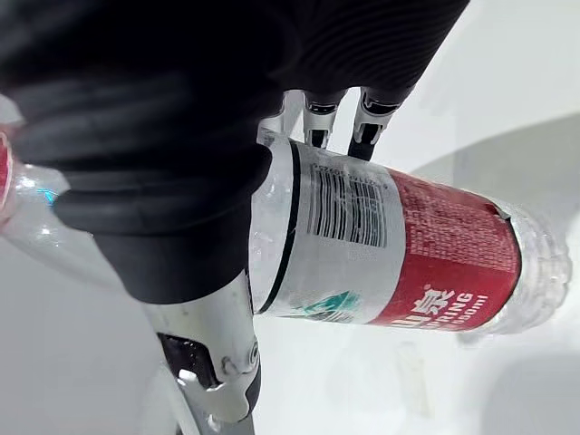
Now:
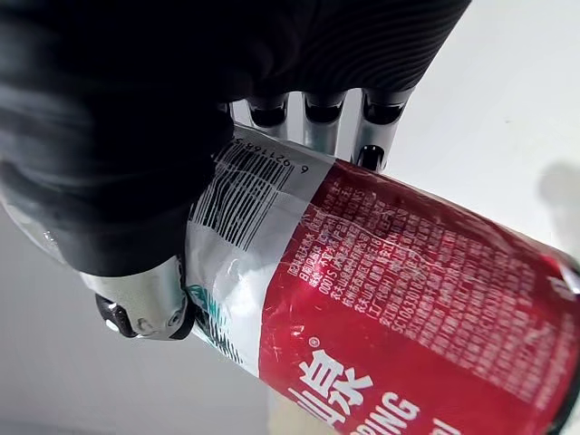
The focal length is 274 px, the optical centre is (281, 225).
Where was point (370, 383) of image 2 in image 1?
moved
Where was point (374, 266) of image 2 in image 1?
moved
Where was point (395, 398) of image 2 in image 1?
moved
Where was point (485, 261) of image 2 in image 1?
moved
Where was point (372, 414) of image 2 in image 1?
moved
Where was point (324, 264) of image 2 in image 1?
moved
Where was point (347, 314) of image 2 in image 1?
moved
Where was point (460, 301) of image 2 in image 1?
moved
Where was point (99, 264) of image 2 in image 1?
on the gripper
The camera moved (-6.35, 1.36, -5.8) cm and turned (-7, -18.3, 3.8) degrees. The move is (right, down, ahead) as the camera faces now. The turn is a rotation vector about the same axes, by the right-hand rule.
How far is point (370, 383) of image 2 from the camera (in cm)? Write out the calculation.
Match in image 1: it moved, so can't triangulate
Depth by eye ≈ 7.7 cm
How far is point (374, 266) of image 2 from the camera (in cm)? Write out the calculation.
Match in image 1: it moved, so can't triangulate
Depth by eye ≈ 7.8 cm
